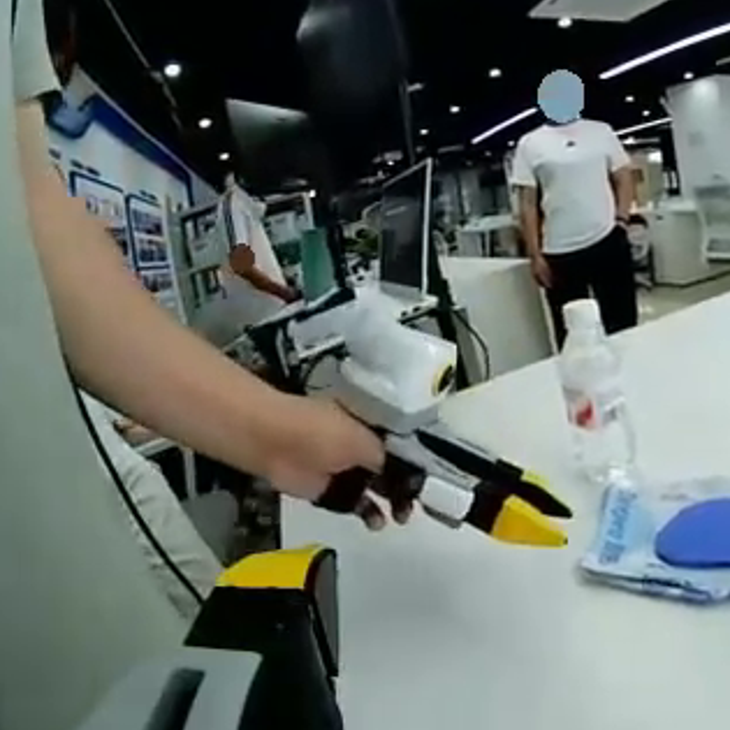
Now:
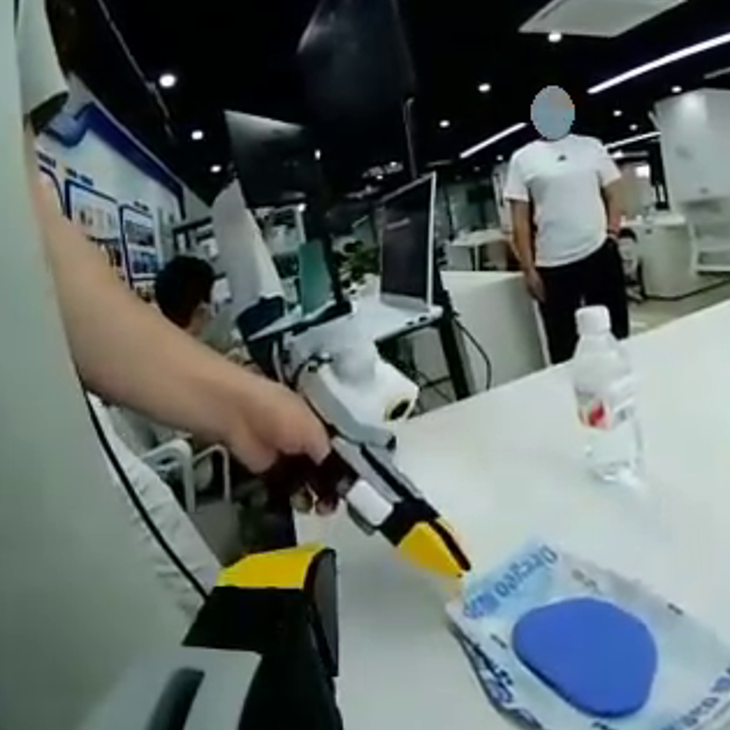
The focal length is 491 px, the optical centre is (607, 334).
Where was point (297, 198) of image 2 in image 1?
[302, 185]
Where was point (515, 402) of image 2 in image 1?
[510, 394]
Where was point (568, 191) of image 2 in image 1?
[577, 177]
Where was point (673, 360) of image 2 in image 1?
[673, 355]
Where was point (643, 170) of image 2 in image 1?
[654, 156]
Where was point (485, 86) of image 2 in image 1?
[496, 72]
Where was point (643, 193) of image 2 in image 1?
[654, 179]
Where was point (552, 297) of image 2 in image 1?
[559, 284]
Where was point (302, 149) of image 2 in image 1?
[306, 136]
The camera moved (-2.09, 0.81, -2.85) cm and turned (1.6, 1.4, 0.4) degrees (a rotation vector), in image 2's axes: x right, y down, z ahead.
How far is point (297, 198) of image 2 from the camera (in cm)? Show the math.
Same point in image 1: (302, 185)
Lens distortion: too large to triangulate
Depth by eye ≈ 153.2 cm
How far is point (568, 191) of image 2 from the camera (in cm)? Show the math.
Same point in image 1: (577, 177)
Lens distortion: small
With the camera's turn undone = (577, 177) rotated by (-1.6, -1.4, -0.4) degrees = (564, 192)
Shift in x = 564 - 568 = -4 px, too small to triangulate
Depth by eye ≈ 190.0 cm
